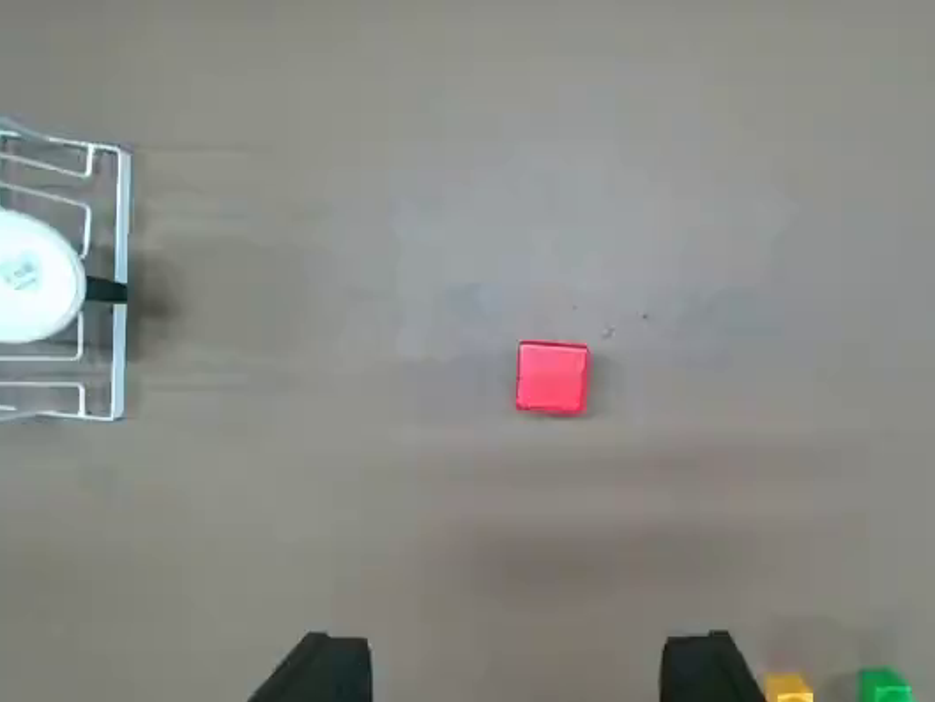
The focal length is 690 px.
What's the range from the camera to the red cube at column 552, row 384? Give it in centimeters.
53.6 centimeters
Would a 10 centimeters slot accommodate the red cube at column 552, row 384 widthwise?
yes
